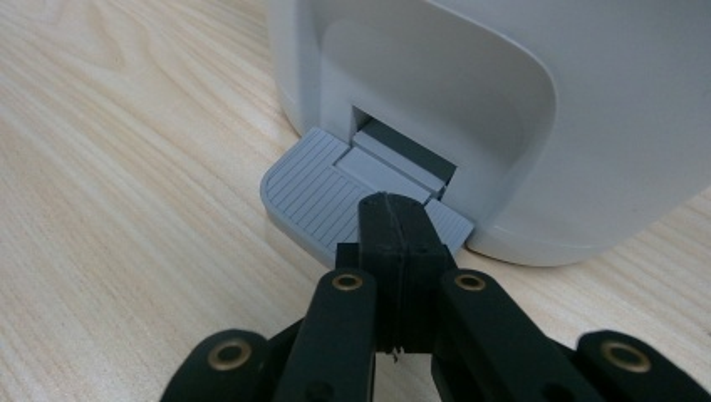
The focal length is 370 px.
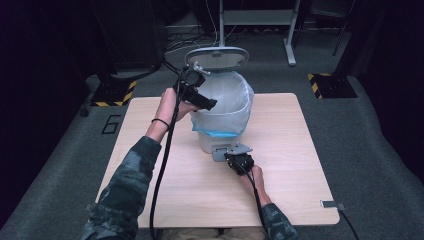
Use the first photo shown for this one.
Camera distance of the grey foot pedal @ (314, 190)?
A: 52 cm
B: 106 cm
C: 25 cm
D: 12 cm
D
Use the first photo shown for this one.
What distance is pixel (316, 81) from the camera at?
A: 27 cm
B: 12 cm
B
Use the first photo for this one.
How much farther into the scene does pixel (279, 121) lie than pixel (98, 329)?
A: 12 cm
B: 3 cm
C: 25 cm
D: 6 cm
D
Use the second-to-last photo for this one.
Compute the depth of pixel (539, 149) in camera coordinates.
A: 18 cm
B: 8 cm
B
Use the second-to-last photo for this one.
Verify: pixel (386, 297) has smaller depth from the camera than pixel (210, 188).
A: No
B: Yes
B
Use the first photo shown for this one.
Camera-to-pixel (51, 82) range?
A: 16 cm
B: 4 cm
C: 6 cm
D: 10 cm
A
